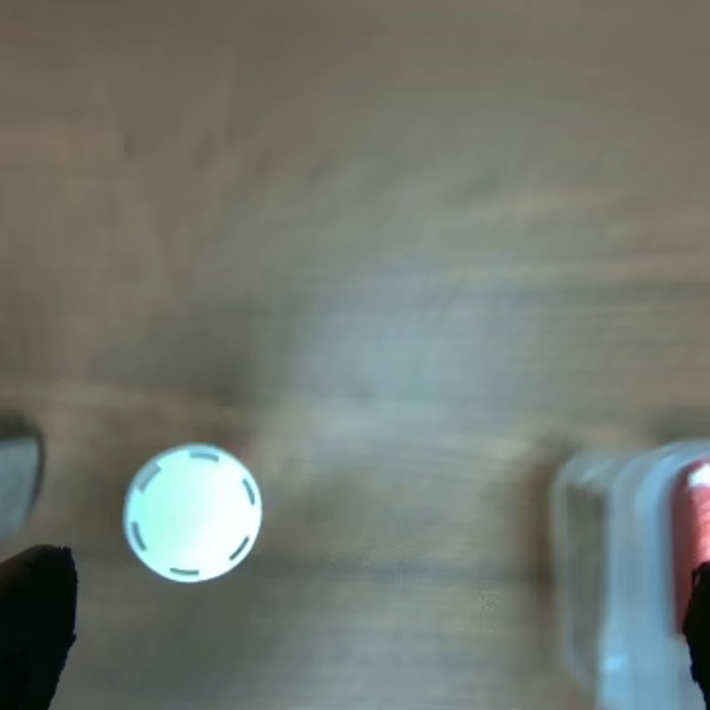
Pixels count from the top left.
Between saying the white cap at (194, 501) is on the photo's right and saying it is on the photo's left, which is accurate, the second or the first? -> the second
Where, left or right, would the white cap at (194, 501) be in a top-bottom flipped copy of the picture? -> left
